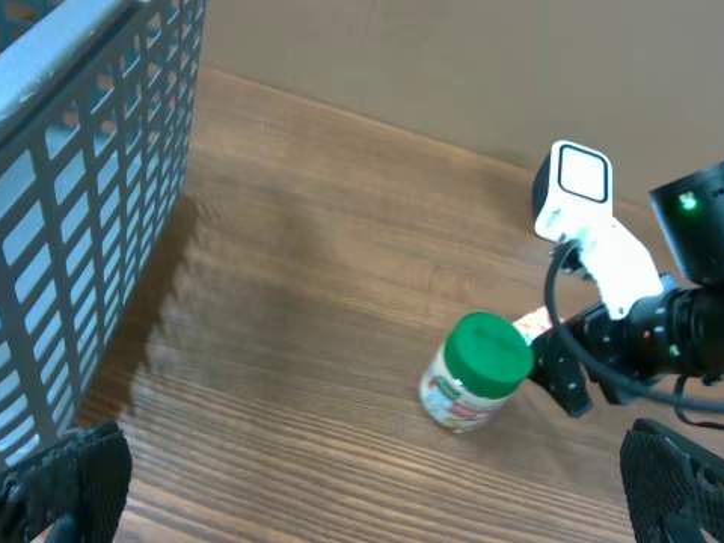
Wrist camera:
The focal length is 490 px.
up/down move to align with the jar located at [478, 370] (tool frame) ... 15.0 centimeters down
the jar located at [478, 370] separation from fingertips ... 27.5 centimeters
